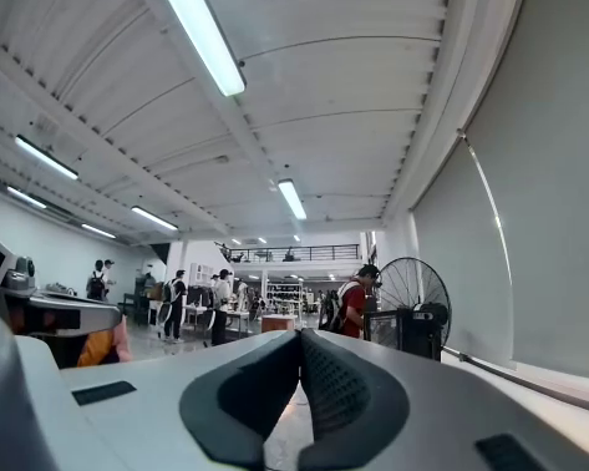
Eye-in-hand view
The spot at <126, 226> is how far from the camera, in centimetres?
490.3 centimetres

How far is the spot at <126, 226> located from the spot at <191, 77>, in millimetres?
5660 millimetres

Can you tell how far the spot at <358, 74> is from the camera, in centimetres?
141.8 centimetres

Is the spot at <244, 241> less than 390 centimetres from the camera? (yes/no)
no

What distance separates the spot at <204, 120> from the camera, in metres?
1.927 metres

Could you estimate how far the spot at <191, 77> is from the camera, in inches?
55.7 inches

